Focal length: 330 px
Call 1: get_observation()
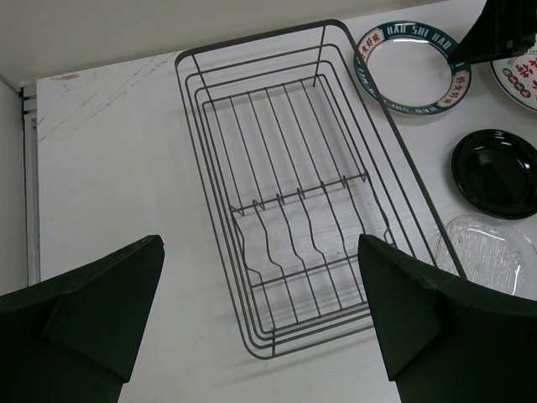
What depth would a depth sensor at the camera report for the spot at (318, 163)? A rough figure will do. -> approx. 51 cm
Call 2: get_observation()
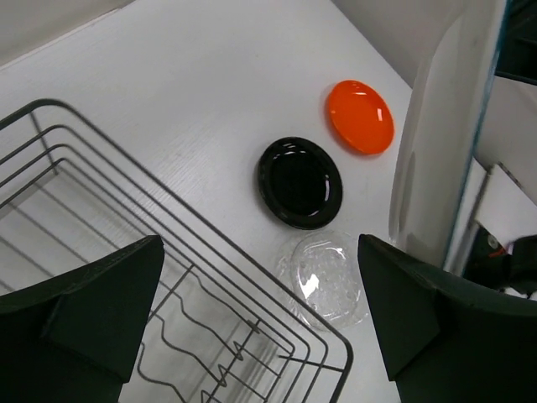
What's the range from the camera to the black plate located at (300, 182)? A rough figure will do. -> approx. 51 cm
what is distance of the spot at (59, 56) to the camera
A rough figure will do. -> approx. 41 cm
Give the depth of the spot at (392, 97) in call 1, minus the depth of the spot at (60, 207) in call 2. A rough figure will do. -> 19 cm
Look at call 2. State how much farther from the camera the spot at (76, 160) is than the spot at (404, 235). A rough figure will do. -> approx. 27 cm
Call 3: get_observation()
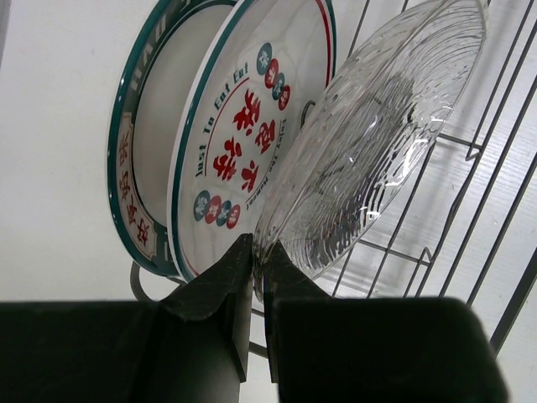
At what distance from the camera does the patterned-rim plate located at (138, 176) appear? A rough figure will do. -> approx. 17 cm
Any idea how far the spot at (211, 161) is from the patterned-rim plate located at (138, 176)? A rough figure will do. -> approx. 4 cm
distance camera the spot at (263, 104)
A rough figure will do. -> approx. 21 cm
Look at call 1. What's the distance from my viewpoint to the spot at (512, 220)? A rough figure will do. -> approx. 48 cm
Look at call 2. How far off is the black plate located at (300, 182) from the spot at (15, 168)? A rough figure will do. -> approx. 36 cm
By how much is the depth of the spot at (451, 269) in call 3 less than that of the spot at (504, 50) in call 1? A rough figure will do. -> 18 cm
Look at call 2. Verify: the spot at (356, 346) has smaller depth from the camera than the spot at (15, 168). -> no
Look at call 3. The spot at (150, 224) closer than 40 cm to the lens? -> yes
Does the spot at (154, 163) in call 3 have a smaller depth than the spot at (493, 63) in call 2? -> no
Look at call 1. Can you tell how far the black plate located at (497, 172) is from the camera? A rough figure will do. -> approx. 50 cm
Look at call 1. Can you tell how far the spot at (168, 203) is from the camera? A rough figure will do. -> approx. 49 cm
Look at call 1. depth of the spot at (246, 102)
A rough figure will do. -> approx. 55 cm
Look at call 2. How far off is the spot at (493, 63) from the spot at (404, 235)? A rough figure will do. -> approx. 6 cm
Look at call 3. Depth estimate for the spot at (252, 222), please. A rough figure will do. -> approx. 27 cm
